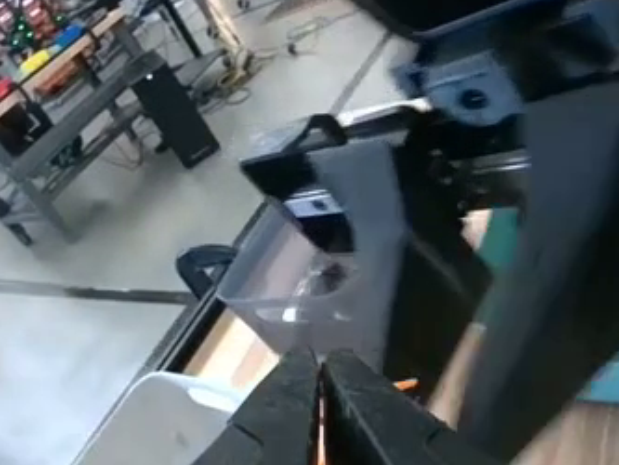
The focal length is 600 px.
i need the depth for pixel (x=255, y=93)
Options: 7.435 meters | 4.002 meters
4.002 meters
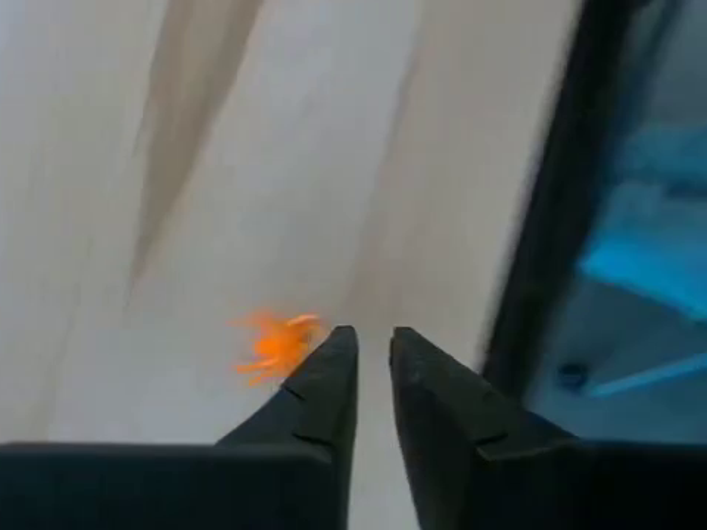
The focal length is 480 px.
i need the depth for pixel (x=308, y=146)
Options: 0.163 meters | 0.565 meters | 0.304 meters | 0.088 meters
0.163 meters
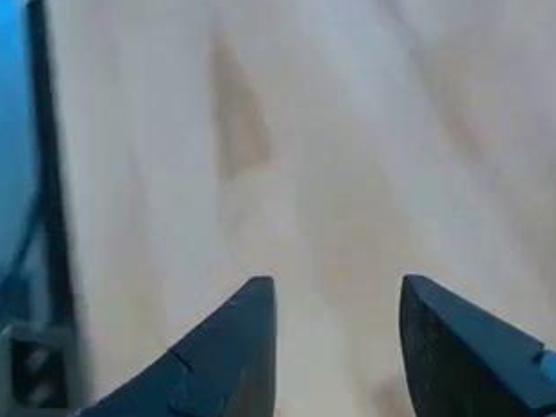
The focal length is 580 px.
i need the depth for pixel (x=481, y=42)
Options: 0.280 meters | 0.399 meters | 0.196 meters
0.280 meters
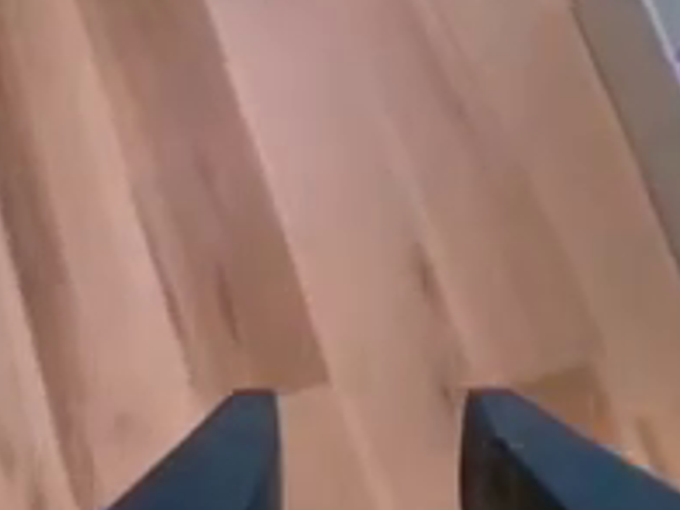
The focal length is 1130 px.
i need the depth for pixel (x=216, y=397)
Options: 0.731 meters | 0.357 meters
0.357 meters
